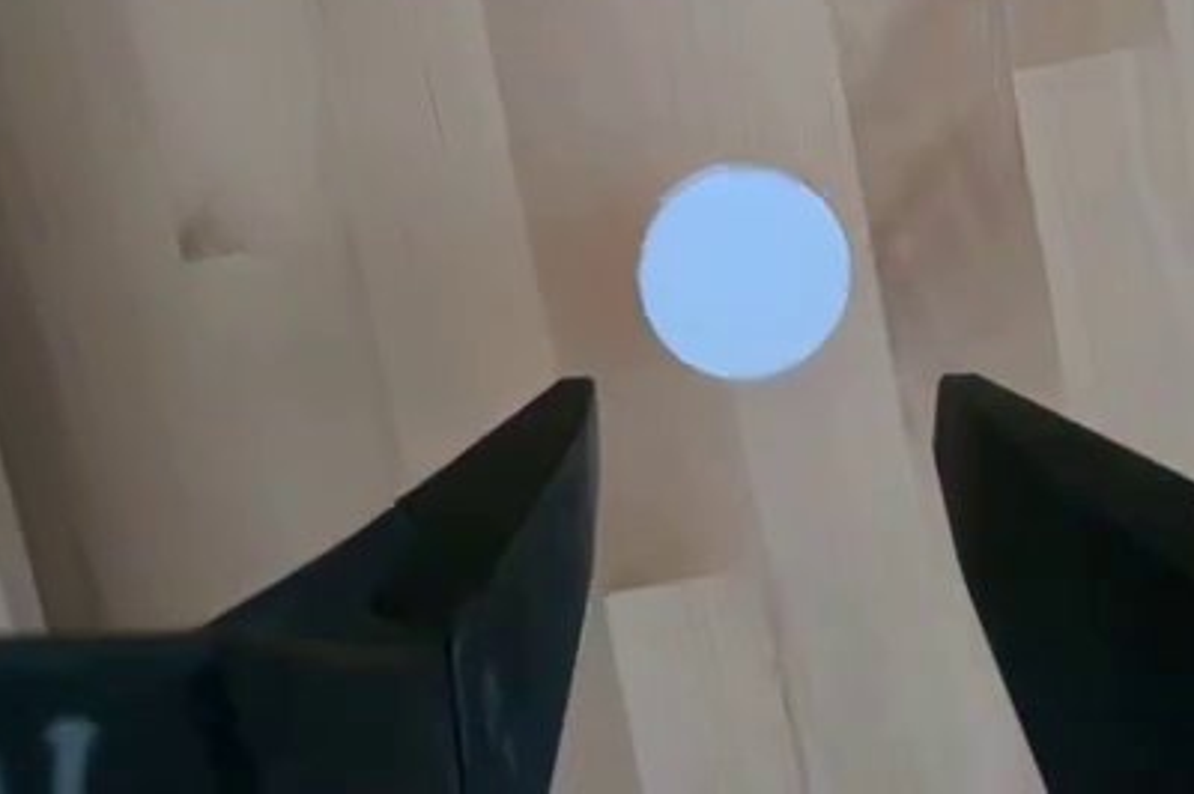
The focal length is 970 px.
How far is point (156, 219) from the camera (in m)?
0.265
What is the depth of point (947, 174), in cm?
27.1
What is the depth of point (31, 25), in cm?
26.1
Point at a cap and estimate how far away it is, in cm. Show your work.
Position in the image: (744, 273)
Edge pixels: (637, 273), (852, 273)
Span in pixels = 852 - 637 = 215 px
Physical span ~ 4.5 cm
Depth = focal length * physical span / span in pixels = 970 * 4.5 / 215 = 20.3 cm
